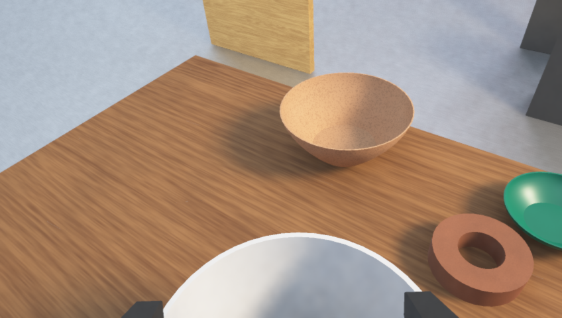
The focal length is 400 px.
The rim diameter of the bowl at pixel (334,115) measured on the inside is 4.8 inches.
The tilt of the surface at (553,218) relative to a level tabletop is 0 degrees.
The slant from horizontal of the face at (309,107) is 56 degrees.
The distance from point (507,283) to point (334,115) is 8.9 inches.
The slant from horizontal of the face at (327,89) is 62 degrees.
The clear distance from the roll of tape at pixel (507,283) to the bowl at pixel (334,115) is 2.9 inches.
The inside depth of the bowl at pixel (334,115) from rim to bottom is 1.8 inches.
